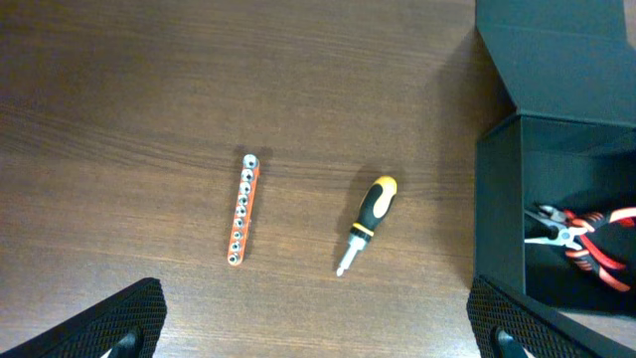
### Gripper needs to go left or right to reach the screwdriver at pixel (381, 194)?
right

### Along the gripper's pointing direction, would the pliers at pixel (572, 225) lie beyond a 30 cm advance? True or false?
false

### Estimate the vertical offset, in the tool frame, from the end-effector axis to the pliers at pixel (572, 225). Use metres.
down: 0.130 m

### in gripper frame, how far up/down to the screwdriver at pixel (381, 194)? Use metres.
down: 0.094 m

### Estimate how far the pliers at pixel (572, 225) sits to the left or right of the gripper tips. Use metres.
right: 0.283 m

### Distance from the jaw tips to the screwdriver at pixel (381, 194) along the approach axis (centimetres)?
23.2 cm

